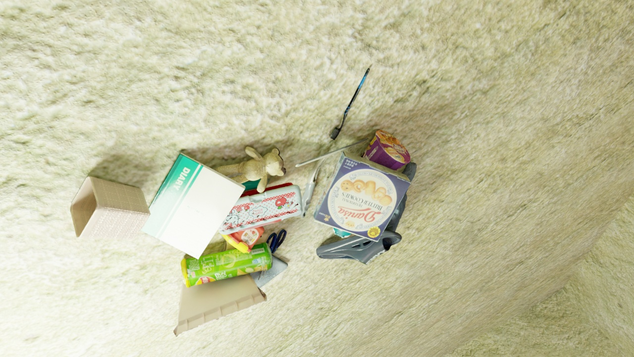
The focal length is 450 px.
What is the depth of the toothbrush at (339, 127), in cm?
103.4
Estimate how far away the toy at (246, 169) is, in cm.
99.8
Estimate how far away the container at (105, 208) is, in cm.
87.4
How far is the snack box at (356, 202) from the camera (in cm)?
110.4
